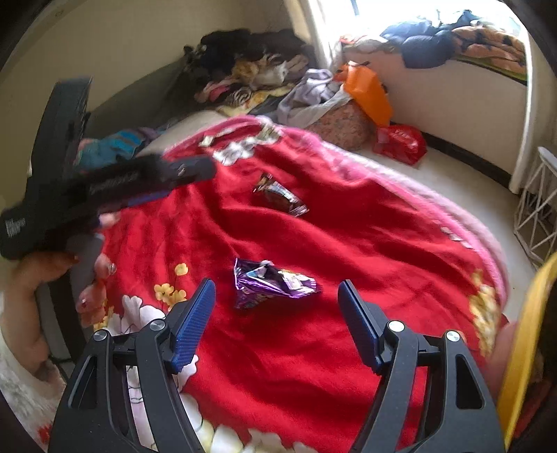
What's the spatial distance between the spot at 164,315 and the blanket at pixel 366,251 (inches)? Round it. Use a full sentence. The estimated distance from the blanket at pixel 366,251 to the spot at 164,315 is 8 inches.
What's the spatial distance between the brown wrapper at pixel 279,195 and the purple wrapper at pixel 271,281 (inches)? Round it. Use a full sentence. The estimated distance from the purple wrapper at pixel 271,281 to the brown wrapper at pixel 279,195 is 5 inches.
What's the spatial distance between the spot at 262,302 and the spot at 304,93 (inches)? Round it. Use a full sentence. The estimated distance from the spot at 304,93 to the spot at 262,302 is 52 inches.
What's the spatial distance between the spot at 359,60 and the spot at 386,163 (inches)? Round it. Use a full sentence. The estimated distance from the spot at 386,163 to the spot at 359,60 is 34 inches.
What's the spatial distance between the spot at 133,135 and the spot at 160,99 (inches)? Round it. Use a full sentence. The estimated distance from the spot at 160,99 to the spot at 133,135 is 25 inches.
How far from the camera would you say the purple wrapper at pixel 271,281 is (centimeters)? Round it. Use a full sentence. Looking through the camera, the purple wrapper at pixel 271,281 is about 16 centimeters away.
